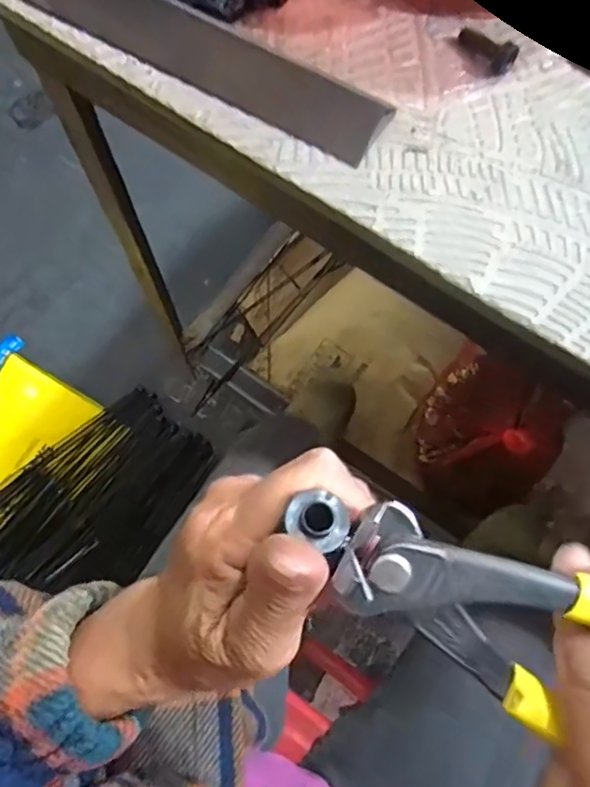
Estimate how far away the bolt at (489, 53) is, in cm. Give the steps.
Endpoints: (457, 38), (517, 57)
Real size ≈ 3.8 cm
Size in the image = √((517 - 457)² + (57 - 38)²) = 63 px
Focal length ≈ 590 px
Depth = focal length × real size / size in the image = 590 × 3.8 / 63 = 35.6 cm
